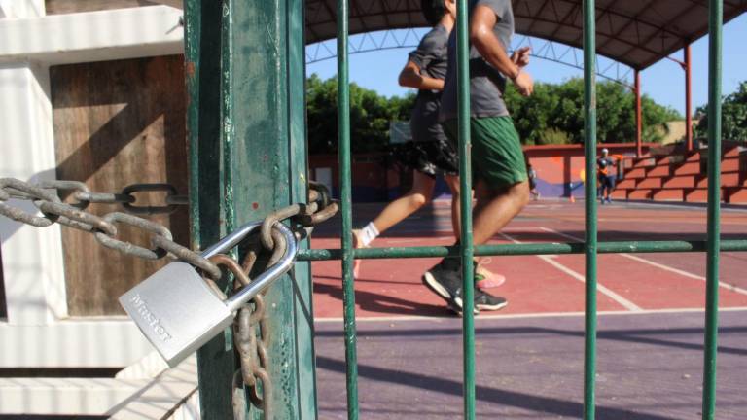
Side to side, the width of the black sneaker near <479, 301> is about 0.10 metres.
